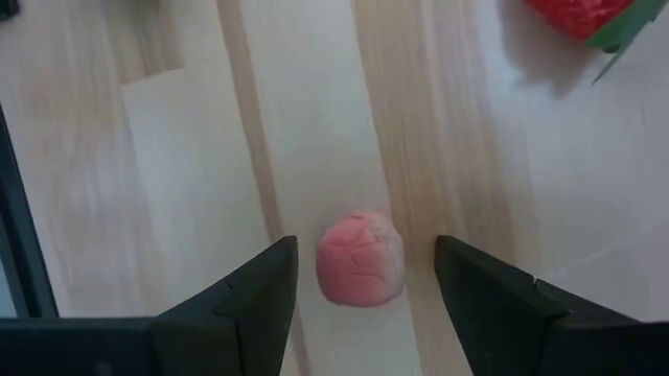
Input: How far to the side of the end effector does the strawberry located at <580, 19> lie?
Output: Right: 0.049 m.
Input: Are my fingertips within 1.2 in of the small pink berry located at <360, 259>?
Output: Yes.
